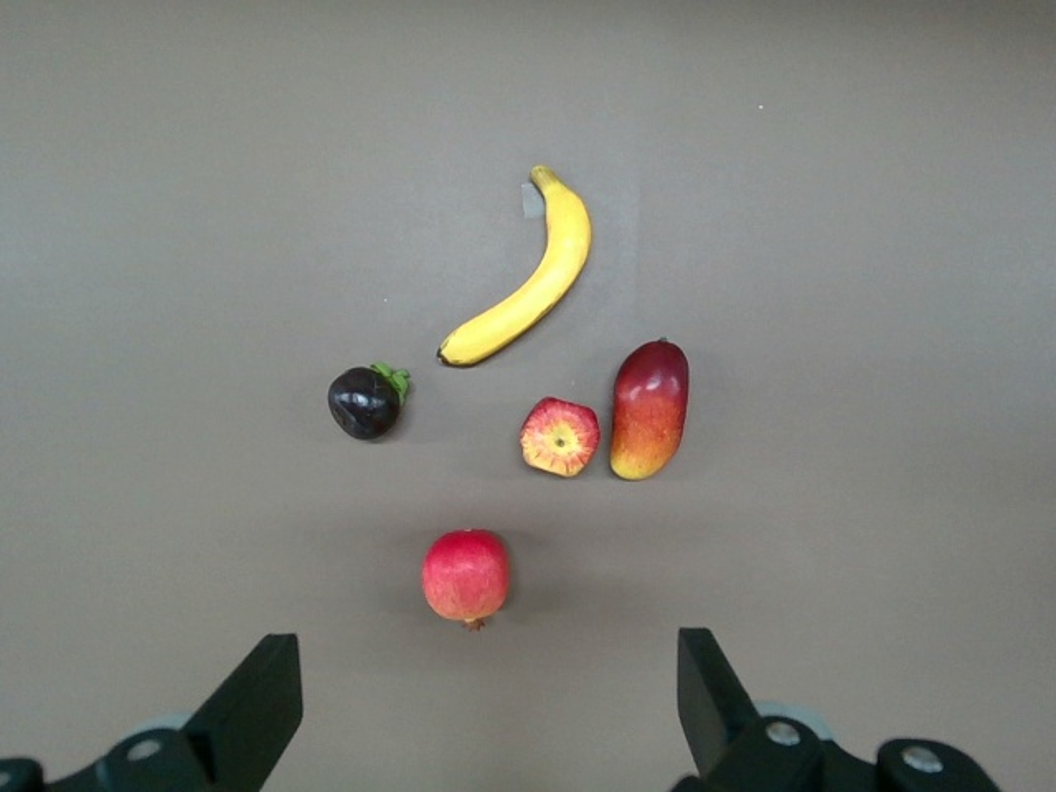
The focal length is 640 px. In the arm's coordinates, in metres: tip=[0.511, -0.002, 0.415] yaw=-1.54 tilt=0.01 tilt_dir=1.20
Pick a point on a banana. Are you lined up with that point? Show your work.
Banana: pixel (492, 329)
Where the gripper would land: (526, 442)
Error right in the picture: about -0.027 m
Error up in the picture: about 0.094 m
Picture right, in the arm's axes = (cos(yaw), sin(yaw)) = (cos(-1.54), sin(-1.54)) = (0.031, -1.000)
Picture up, in the arm's axes = (-sin(yaw), cos(yaw)) = (1.000, 0.031)
Move = error right * picture right + error up * picture up = -0.027 * (0.031, -1.000) + 0.094 * (1.000, 0.031) = (0.093, 0.030) m
New position = tip + move = (0.511, -0.002) + (0.093, 0.030) = (0.604, 0.028) m
Distance to move = sqrt(0.093^2 + 0.030^2) = 0.098 m
Lined up (within 0.02 m)? 0.098 >= 0.02, so no
